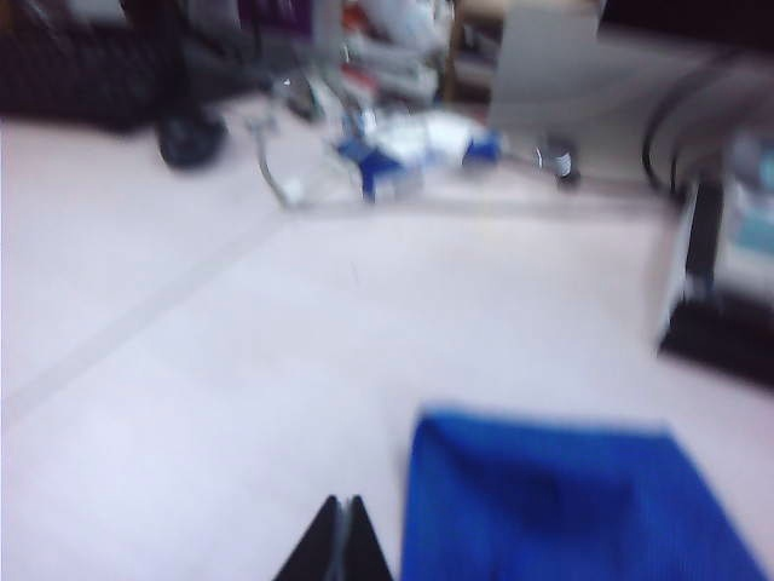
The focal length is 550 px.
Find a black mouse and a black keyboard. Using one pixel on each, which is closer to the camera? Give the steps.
Black mouse: at (191, 133), depth ≈ 54.6 cm
Black keyboard: at (109, 78), depth ≈ 61.3 cm
Compare the depths: 54.6 < 61.3
Answer: black mouse
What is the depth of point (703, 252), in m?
0.409
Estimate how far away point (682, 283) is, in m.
0.379
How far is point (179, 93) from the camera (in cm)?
67.7
